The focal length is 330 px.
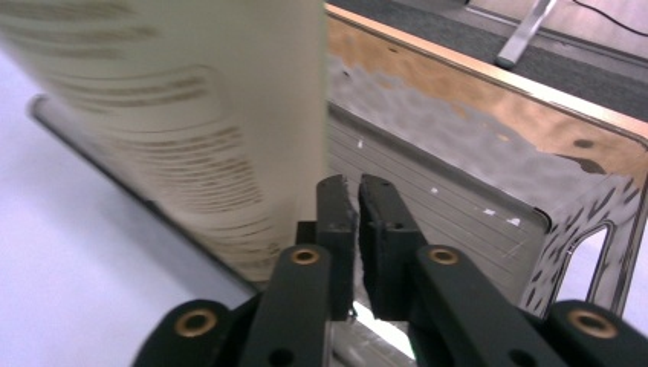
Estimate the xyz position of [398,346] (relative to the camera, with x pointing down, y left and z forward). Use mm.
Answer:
(86, -39, 174)

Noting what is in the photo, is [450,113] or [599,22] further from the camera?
[599,22]

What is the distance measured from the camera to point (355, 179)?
22.7cm

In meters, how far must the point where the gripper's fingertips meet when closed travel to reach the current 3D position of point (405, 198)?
0.12

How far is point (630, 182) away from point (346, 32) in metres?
0.16

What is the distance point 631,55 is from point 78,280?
1713 millimetres

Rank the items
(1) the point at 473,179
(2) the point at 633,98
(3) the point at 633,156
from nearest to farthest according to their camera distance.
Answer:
(3) the point at 633,156, (1) the point at 473,179, (2) the point at 633,98

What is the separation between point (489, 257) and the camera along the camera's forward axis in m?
0.20

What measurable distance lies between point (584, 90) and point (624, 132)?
1.27 metres

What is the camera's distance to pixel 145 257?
8.01 inches

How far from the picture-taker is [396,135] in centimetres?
24.3

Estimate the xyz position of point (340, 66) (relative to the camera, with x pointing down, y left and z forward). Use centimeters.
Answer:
(-8.0, -1.1, 22.9)

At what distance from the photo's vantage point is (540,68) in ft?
3.89

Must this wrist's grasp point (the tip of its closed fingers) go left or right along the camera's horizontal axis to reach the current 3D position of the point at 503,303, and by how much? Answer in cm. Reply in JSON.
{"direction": "right", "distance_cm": 2.2}

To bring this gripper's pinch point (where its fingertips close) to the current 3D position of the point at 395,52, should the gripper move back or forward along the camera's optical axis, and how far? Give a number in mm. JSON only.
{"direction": "forward", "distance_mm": 79}

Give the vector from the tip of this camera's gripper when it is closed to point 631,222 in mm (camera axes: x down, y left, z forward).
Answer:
(9, -112, 17)

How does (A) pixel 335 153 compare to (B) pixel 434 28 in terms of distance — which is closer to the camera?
(A) pixel 335 153

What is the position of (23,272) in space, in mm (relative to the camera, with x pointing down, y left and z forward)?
(55, 182, 201)

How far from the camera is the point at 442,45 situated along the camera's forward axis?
127.5 cm

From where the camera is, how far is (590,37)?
1270 mm

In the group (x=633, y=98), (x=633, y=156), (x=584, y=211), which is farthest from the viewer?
(x=633, y=98)

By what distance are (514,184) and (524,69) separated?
1216 millimetres

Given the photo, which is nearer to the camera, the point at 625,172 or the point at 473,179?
the point at 625,172

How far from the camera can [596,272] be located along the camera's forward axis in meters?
0.13

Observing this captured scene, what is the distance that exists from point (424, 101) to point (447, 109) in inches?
0.58

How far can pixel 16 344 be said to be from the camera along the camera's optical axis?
18.0 centimetres

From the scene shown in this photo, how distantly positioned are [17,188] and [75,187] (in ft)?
0.13
